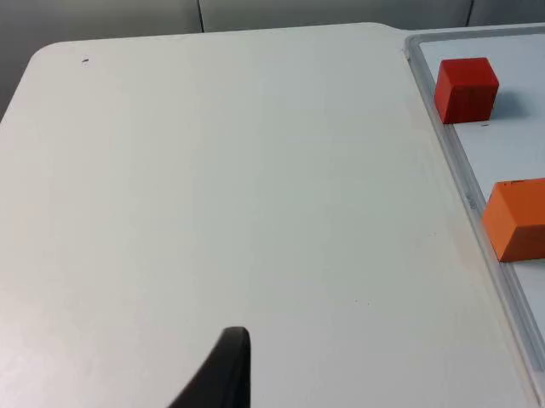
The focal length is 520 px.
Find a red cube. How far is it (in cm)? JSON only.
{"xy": [468, 84], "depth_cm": 53.6}
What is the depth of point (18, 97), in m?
0.656
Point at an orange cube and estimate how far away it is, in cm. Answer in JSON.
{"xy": [513, 218], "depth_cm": 41.8}
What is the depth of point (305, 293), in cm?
44.9
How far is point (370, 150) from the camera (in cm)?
56.0
